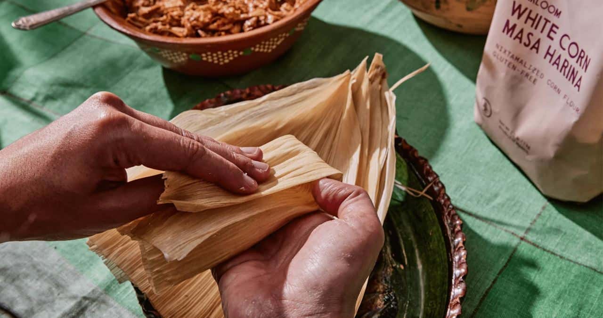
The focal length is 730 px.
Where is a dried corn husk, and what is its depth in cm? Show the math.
Position in the image: (281, 178)
Edges: (159, 201), (321, 160)
Size in pixels = sqrt((321 - 159)**2 + (201 - 160)**2) = 167 px
True size ~ 10.5 cm
Distance from the camera = focal length * true size / size in pixels = 730 * 10.5 / 167 = 45.9 cm
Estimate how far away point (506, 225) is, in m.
0.561
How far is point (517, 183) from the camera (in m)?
0.589
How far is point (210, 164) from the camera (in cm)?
43.7
